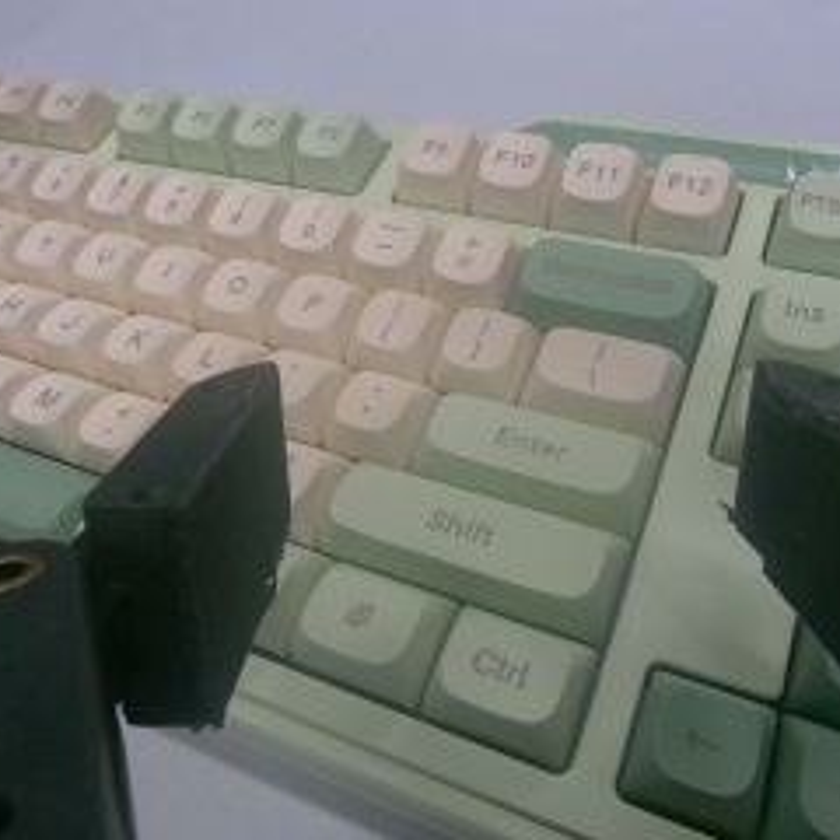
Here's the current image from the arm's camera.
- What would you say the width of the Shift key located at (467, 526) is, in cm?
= 1.6
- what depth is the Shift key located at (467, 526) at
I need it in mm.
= 124
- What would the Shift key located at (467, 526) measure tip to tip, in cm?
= 4.9
